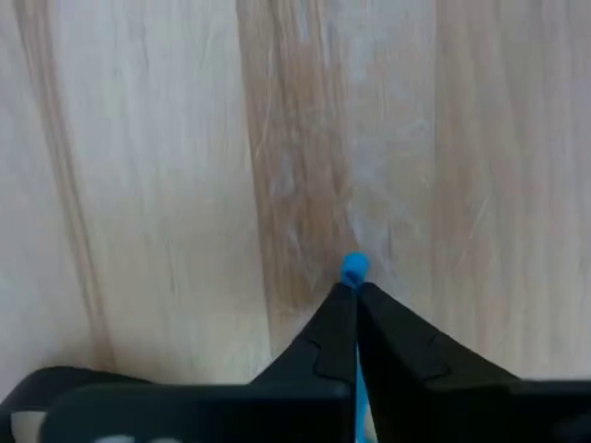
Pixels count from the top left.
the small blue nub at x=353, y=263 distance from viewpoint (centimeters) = 10.6
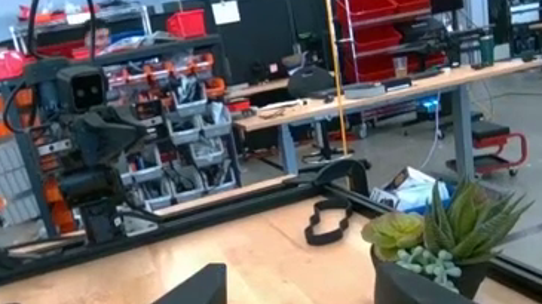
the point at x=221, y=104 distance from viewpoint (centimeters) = 228.0
